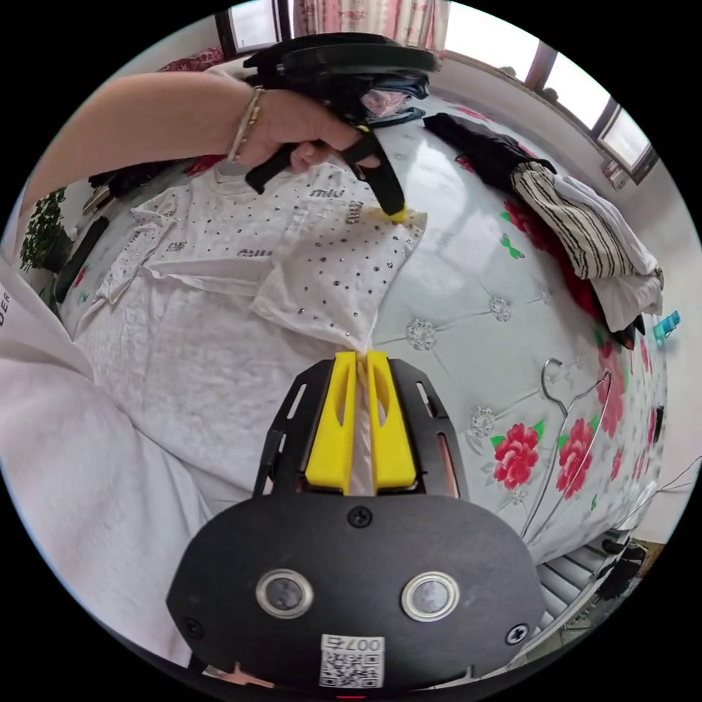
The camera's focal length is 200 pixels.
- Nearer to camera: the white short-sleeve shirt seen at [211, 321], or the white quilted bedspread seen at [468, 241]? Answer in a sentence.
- In the comparison between the white short-sleeve shirt seen at [211, 321] and the white quilted bedspread seen at [468, 241], the closer to the camera is the white short-sleeve shirt.
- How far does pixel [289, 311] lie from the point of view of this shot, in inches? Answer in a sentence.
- The camera is separated from pixel [289, 311] by 7.8 inches.
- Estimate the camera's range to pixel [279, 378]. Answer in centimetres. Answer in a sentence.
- The z-distance from the camera to pixel [279, 378] is 19.2 centimetres.
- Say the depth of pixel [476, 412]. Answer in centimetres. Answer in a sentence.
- Looking through the camera, pixel [476, 412] is about 19.0 centimetres away.
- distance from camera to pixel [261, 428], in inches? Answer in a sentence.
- From the viewpoint of this photo, pixel [261, 428] is 7.1 inches away.
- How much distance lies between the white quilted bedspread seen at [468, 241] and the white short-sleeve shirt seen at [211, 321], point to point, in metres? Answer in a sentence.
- The real-world distance between the white quilted bedspread seen at [468, 241] and the white short-sleeve shirt seen at [211, 321] is approximately 0.344 metres.
